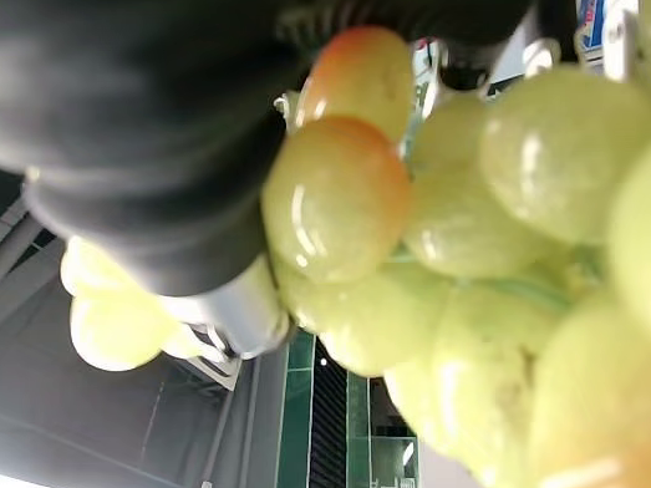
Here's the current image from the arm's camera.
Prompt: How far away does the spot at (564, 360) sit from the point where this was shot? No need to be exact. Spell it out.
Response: six centimetres

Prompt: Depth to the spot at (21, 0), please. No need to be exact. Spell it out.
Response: five centimetres

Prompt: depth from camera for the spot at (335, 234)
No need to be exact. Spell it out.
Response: seven centimetres

